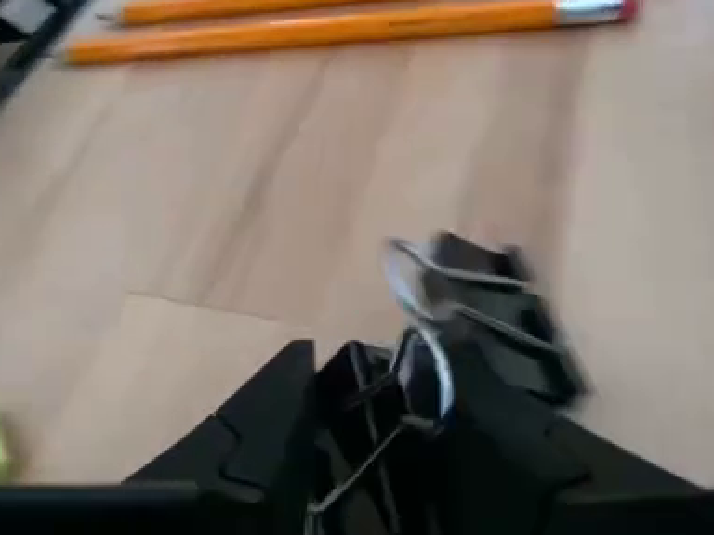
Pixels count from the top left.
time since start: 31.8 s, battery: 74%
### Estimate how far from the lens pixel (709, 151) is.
It's 136 mm away.

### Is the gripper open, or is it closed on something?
The gripper is closed on a black binder clip.

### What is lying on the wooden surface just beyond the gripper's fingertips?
A black binder clip is lying on the wooden surface just beyond the fingertips.

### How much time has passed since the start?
31.8 s

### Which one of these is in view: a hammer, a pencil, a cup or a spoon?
Pencil

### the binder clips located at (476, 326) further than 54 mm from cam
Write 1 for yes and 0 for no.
1

